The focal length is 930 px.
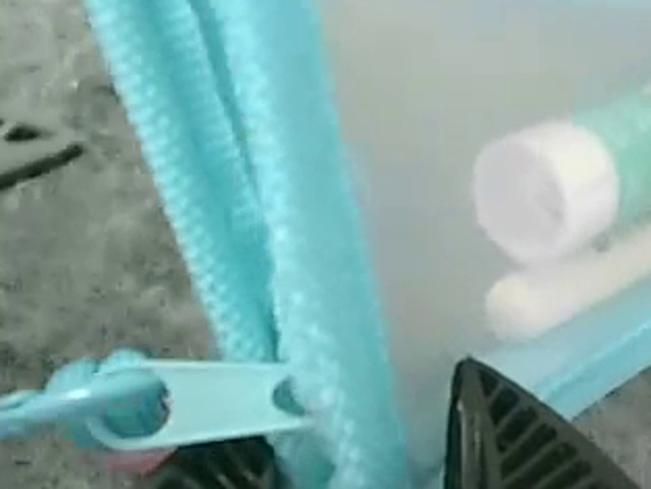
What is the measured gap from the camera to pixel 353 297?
109mm

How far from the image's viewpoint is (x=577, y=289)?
0.569 feet

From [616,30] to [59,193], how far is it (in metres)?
0.129

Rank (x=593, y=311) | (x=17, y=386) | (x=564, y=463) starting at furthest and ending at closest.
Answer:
(x=17, y=386) → (x=593, y=311) → (x=564, y=463)

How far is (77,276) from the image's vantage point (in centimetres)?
22.2

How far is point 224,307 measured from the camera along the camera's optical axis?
0.104 m

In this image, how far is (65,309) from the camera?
221 millimetres

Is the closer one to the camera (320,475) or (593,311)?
(320,475)

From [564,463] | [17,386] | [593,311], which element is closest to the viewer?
[564,463]

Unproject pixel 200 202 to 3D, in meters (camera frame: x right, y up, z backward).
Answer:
(-0.013, 0.004, -0.099)

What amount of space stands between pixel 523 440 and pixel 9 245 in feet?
0.494

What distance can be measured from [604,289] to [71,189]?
123mm

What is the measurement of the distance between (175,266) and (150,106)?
0.127 m

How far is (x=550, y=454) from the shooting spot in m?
0.105

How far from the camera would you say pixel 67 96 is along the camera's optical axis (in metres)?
0.226

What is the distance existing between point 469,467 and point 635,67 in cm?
10.2

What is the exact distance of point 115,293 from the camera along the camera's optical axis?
0.221 m

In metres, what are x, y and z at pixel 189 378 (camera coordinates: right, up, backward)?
(-0.014, -0.014, -0.100)

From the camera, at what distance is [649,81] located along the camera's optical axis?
0.585ft

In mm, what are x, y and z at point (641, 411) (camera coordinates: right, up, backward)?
(76, -40, -217)

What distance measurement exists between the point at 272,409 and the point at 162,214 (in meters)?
0.125

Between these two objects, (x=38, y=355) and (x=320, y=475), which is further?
(x=38, y=355)
